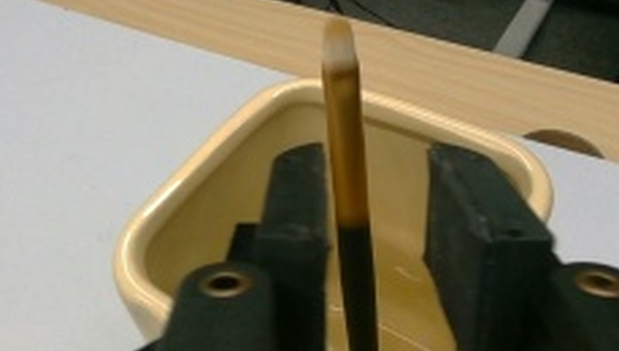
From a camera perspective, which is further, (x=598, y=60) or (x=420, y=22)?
(x=420, y=22)

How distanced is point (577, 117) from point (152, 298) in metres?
0.297

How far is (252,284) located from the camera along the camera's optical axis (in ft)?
0.227

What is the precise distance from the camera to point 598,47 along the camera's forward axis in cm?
144.3

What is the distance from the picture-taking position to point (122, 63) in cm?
37.4

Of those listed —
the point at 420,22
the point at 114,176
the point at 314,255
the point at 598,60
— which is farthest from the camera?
the point at 420,22

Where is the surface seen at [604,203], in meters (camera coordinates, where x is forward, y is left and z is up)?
(0.265, -0.135, -0.013)

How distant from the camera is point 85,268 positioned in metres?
0.266

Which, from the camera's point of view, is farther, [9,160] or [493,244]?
[9,160]

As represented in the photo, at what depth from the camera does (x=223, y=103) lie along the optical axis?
0.341 meters

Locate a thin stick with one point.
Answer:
(341, 128)

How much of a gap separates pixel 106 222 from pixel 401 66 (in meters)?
0.210

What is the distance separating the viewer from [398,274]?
0.659 ft

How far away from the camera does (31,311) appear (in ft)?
0.826

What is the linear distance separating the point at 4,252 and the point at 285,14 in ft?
0.854

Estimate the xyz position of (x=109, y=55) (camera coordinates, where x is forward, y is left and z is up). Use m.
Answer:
(0.382, 0.129, 0.078)

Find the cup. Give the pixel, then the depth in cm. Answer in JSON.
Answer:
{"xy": [160, 238], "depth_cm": 13.6}

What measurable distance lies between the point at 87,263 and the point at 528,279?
23.3 cm

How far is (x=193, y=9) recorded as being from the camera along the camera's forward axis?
1.493 ft
